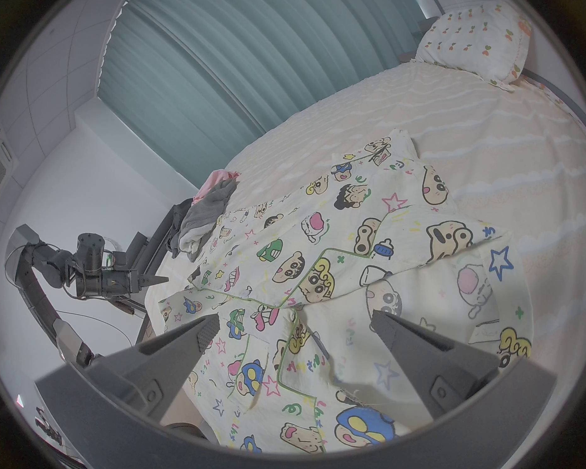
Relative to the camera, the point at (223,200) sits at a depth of 619 millimetres.
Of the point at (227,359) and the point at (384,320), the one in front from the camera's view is the point at (384,320).
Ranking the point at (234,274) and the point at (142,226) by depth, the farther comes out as the point at (142,226).
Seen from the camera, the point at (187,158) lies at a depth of 1889 millimetres.
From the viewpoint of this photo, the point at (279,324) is 170 millimetres away.
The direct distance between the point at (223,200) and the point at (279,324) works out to 574 millimetres.
